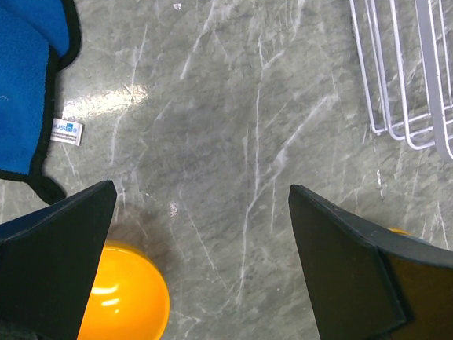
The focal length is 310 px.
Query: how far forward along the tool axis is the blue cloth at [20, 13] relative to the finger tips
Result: roughly 16.2 cm
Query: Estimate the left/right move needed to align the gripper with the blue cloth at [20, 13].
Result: left 15.4 cm
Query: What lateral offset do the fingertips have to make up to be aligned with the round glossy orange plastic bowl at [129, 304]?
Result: left 7.1 cm
